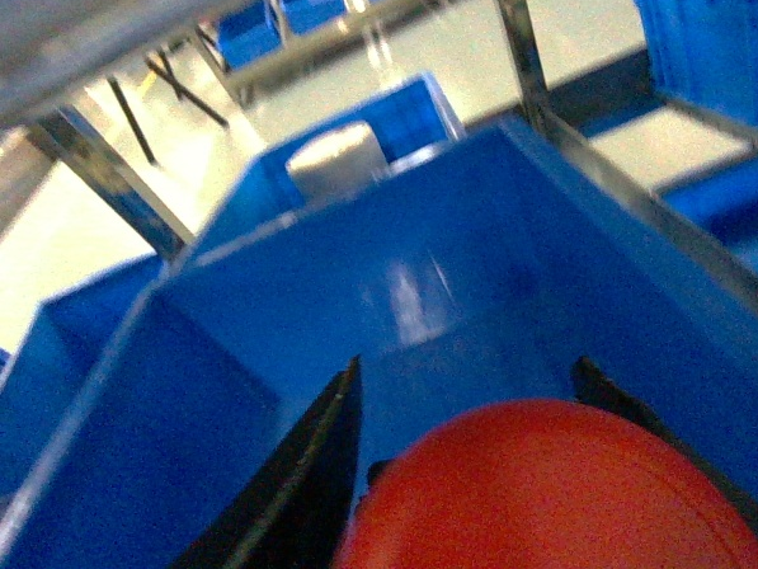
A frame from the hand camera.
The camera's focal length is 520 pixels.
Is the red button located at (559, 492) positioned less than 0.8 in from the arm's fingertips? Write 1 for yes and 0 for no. 0
